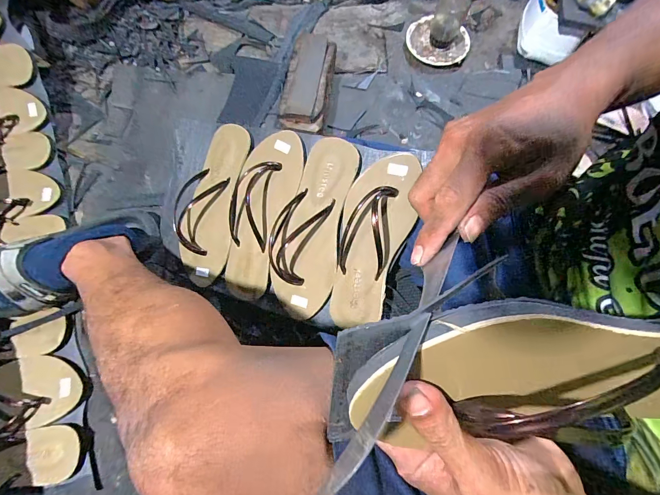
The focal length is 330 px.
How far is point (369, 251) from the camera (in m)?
0.425
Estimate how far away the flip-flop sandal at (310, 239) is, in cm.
45.6
